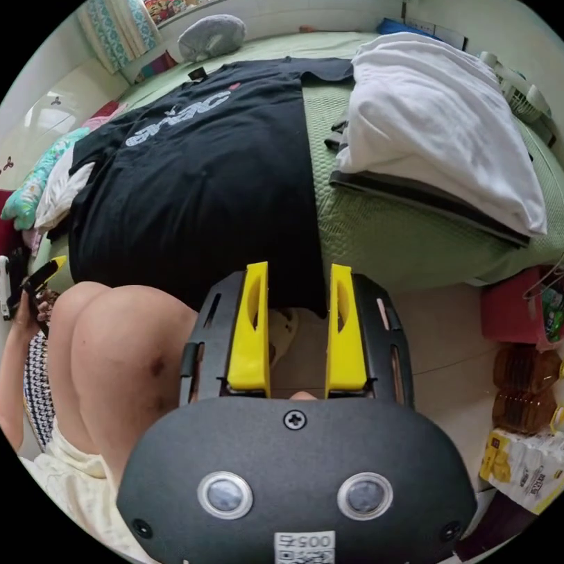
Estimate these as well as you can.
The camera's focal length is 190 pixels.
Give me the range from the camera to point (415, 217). 15.2 cm
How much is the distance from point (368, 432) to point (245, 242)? 17.5 cm
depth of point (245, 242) 18.5 cm
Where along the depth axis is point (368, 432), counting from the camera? 4.1 cm
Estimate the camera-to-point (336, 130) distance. 16.9 cm
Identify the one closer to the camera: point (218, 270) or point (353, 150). Point (353, 150)
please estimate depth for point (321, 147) 17.2 cm
